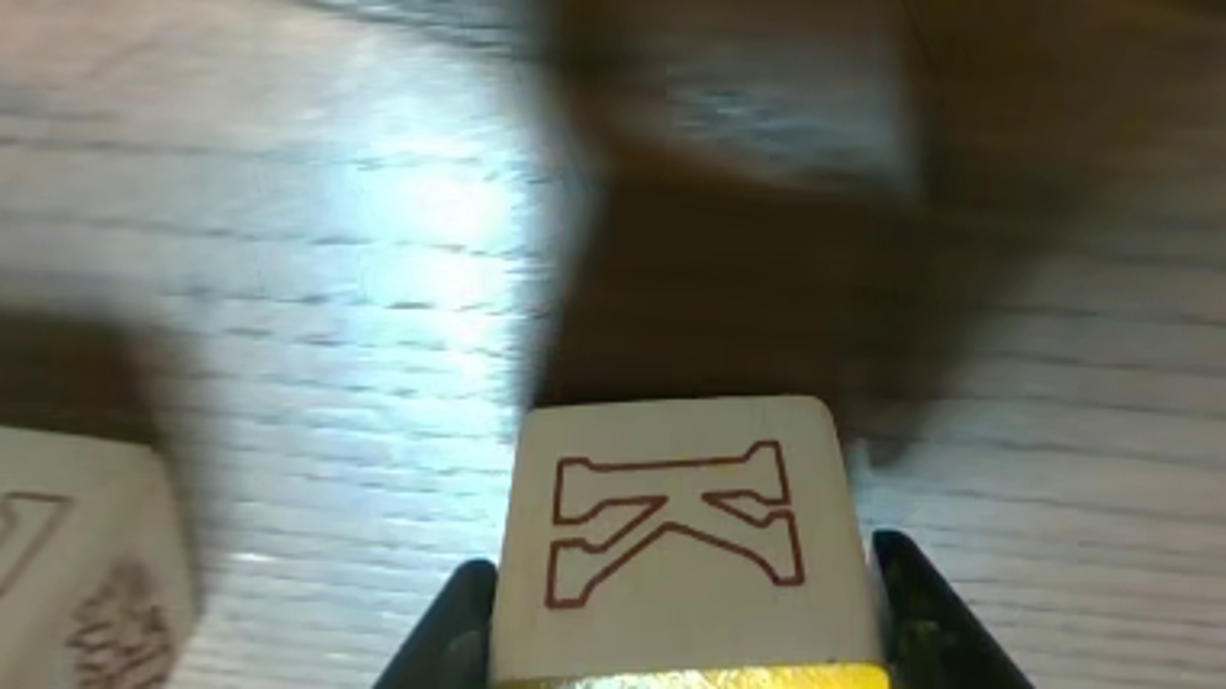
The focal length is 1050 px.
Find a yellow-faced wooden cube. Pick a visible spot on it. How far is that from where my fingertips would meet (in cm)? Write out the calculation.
Where the fingertips would meet: pixel (653, 636), depth ~ 9.5 cm
Yellow-faced wooden cube: pixel (683, 658), depth ~ 7.6 cm
Ahead = object depth - fingertip depth = 7.6 - 9.5 = -1.9 cm
Right of the fingertips ~ 0.2 cm
Down from the fingertips ~ -0.5 cm
Straight-line distance = sqrt(ahead**2 + right**2 + down**2) = sqrt((-1.9)**2 + 0.2**2 + (-0.5)**2) = 2.0 cm
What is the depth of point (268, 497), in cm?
11.2
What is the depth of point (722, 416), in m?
0.098
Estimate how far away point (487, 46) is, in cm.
8.4
